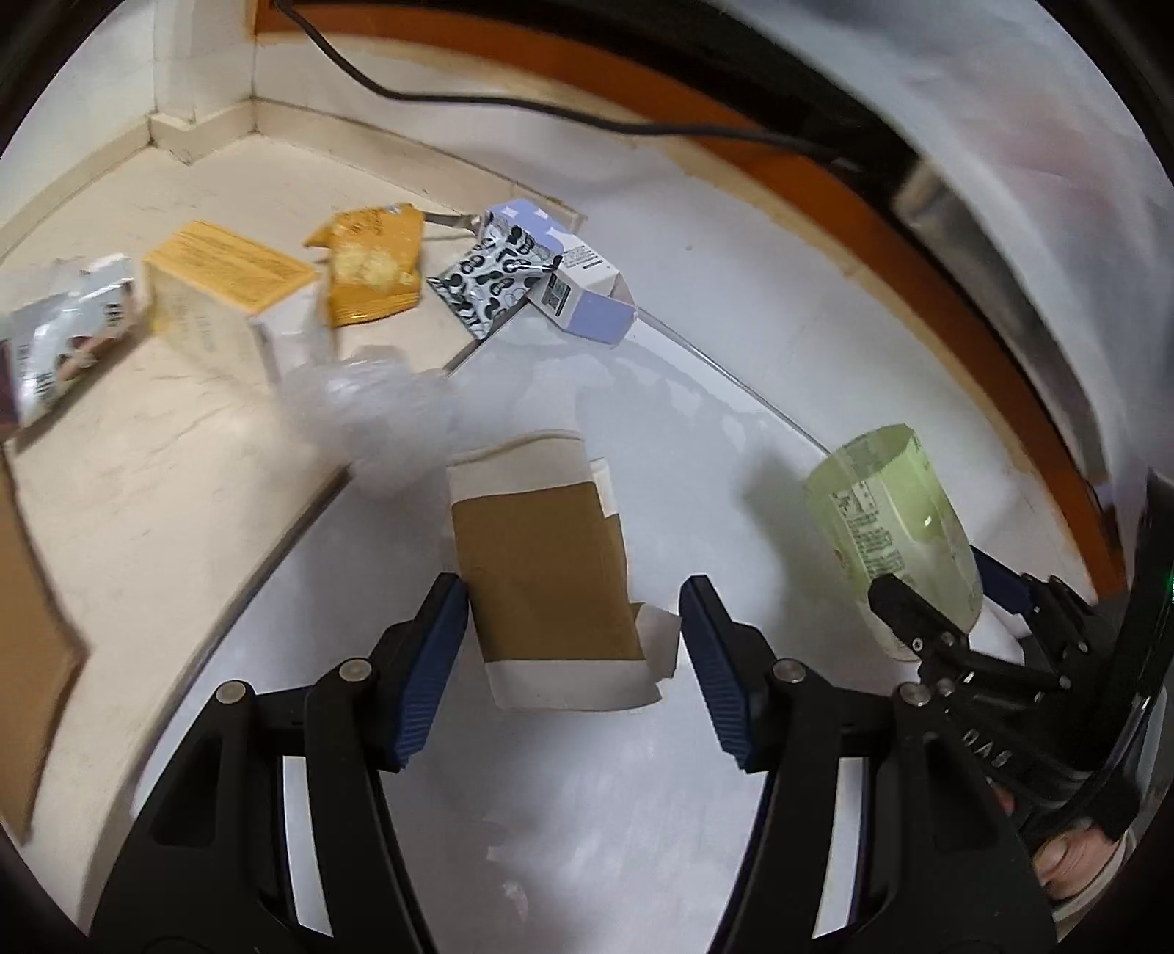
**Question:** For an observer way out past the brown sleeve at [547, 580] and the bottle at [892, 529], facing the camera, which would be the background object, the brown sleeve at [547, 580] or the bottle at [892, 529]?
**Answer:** the brown sleeve

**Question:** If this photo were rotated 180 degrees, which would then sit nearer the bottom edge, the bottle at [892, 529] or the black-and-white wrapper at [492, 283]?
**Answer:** the black-and-white wrapper

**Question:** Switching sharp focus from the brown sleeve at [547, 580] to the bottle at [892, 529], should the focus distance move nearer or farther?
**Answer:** farther

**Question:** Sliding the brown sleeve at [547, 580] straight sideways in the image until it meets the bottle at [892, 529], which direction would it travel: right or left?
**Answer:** right

